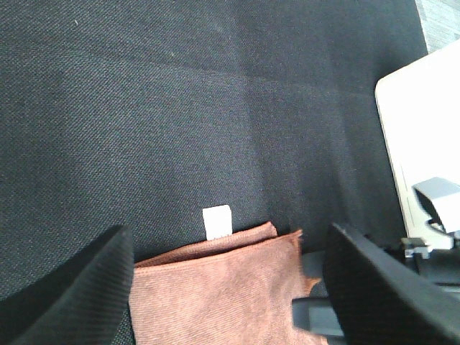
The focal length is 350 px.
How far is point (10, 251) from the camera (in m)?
0.215
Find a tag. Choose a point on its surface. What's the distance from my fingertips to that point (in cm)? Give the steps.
Where the fingertips would meet: pixel (228, 250), depth ≈ 12.1 cm
Tag: pixel (216, 217), depth ≈ 30.7 cm
Forward = object depth - fingertip depth = 30.7 - 12.1 = 18.6 cm
Right of the fingertips ≈ -1.0 cm
Down from the fingertips ≈ 2.1 cm
Distance = √(forward² + right² + down²) = √(18.6² + (-1.0)² + 2.1²) = 18.7 cm
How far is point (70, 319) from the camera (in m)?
0.076
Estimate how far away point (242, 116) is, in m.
0.351
